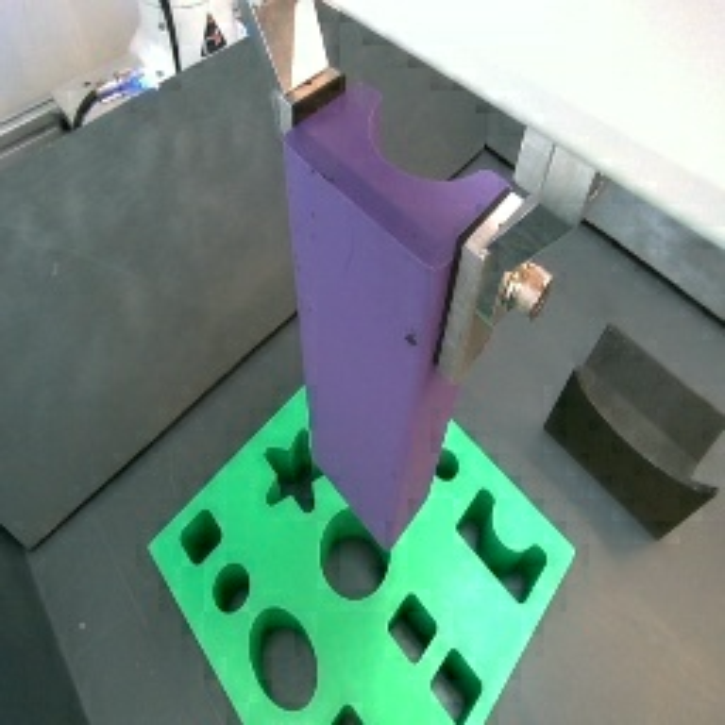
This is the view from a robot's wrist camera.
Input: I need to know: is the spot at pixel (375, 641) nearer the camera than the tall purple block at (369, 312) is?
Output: No.
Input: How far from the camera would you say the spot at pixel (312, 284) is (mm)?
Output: ~161 mm.
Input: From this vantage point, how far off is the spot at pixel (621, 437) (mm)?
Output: ~362 mm.
